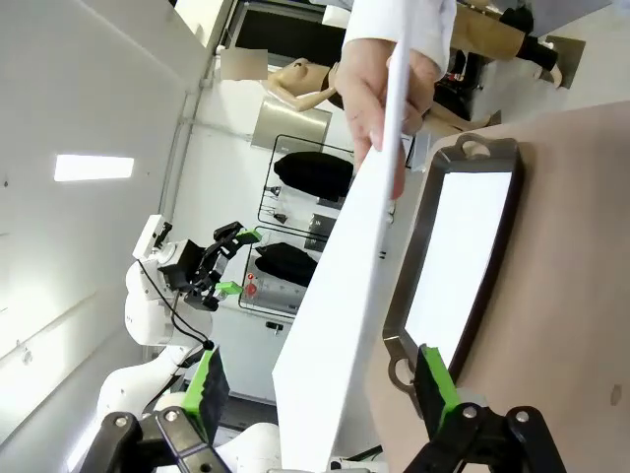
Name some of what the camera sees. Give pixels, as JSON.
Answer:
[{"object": "sheet", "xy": [345, 315]}]

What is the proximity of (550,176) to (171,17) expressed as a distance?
11.606 ft

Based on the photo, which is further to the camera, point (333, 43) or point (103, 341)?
point (333, 43)

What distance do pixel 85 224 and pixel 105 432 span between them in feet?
9.69

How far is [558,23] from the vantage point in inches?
51.30

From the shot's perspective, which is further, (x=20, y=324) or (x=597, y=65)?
(x=20, y=324)

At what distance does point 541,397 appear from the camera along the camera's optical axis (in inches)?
10.48

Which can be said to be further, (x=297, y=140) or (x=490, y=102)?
(x=297, y=140)

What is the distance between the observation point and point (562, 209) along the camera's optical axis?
30.2 centimetres

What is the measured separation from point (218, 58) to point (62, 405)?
415.0 centimetres

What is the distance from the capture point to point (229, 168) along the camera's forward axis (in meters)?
4.06

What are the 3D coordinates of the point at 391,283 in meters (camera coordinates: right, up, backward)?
(0.756, -0.384, -3.568)

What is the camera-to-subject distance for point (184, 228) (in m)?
4.15

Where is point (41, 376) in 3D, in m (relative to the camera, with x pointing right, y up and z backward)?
(-2.063, -0.983, -1.960)

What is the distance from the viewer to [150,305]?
1.861 ft

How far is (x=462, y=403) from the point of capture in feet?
0.31

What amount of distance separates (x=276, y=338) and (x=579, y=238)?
4.49 metres

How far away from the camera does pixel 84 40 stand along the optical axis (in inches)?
67.73
